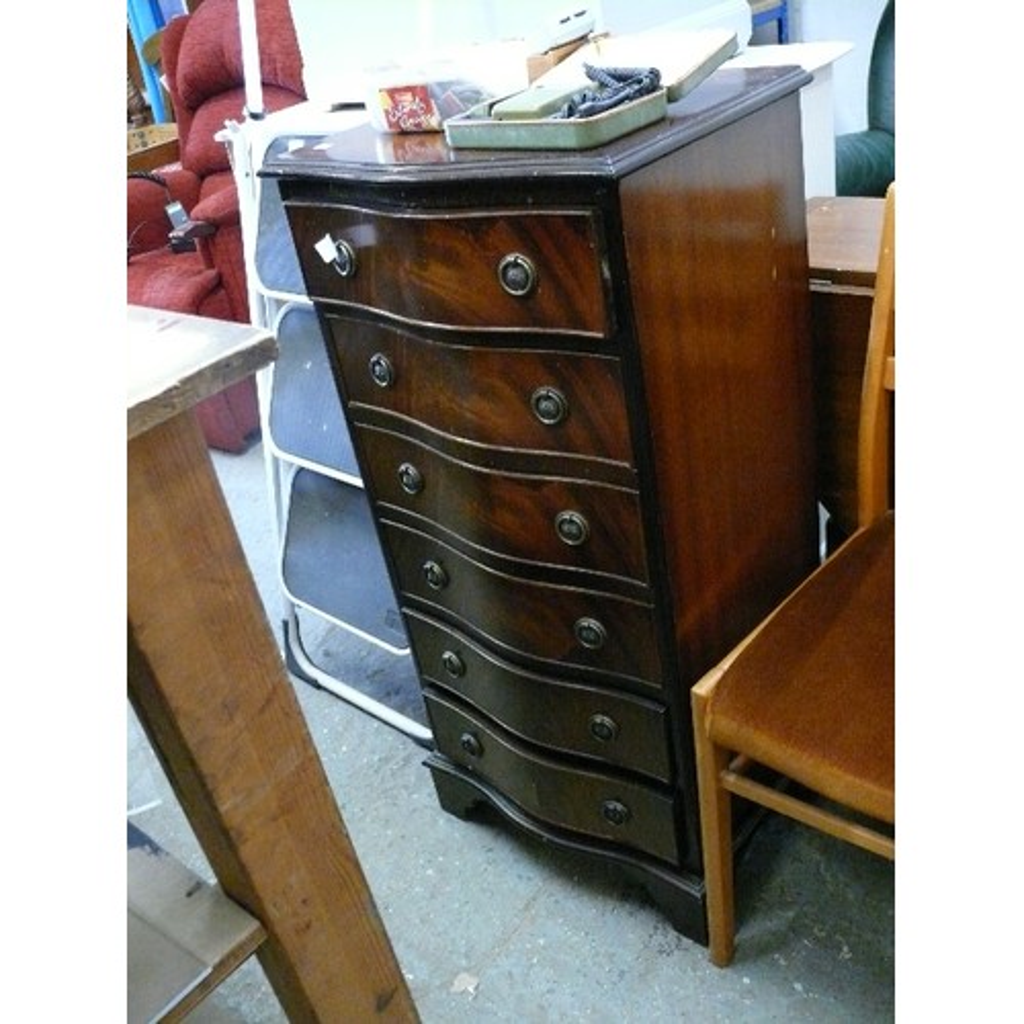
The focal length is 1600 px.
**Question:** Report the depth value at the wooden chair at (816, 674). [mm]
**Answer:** 1894mm

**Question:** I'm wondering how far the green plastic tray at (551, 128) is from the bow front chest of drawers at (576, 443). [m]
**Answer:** 0.357m

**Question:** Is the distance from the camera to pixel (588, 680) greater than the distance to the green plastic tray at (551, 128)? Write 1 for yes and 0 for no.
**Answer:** 1

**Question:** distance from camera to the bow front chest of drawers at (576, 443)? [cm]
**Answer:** 182.9cm

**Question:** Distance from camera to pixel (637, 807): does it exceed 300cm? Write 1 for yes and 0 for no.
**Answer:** 0

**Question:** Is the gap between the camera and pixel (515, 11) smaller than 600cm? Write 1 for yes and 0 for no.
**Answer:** 1

